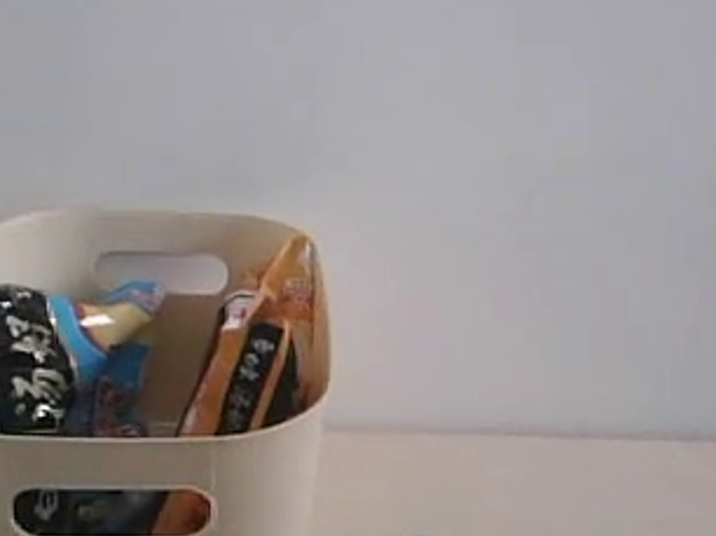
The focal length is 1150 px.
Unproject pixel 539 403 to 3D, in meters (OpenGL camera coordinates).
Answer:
(0.116, -0.087, -0.731)

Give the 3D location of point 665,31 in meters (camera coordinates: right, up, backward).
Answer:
(0.169, 0.129, -0.635)

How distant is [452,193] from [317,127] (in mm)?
87

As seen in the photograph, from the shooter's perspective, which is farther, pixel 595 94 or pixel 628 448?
pixel 628 448

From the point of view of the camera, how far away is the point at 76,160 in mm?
659

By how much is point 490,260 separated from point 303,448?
24.9 cm

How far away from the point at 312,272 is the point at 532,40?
17.6cm

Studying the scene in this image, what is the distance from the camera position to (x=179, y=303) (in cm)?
68.1

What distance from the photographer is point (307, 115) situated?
65.1 centimetres

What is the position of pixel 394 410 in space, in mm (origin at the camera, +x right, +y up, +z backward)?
(23, -91, -730)

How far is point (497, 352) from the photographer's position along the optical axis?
2.343 ft

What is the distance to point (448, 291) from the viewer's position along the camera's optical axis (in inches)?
27.42

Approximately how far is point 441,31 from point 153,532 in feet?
1.017

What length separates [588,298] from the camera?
0.701m

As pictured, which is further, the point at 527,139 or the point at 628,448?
the point at 628,448

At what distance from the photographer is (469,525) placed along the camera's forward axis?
647mm

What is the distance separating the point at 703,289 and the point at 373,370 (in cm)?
20.9

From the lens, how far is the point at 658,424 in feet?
2.423

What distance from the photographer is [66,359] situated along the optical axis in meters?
0.560

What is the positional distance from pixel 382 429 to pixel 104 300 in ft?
0.675
